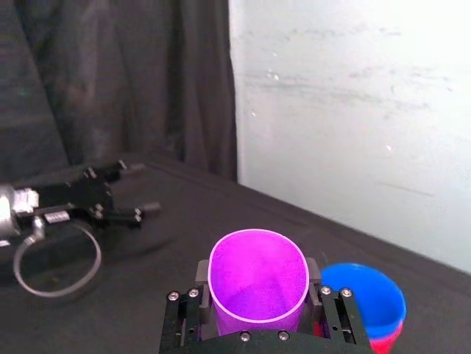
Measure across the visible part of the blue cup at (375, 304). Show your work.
Actual span ≈ 7.0 cm
Edge pixels: (344, 263), (399, 335)
Span in pixels = √((399 − 344)² + (335 − 263)²) = 91 px
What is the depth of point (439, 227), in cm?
62.9
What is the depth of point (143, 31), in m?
0.74
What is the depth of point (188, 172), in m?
0.67
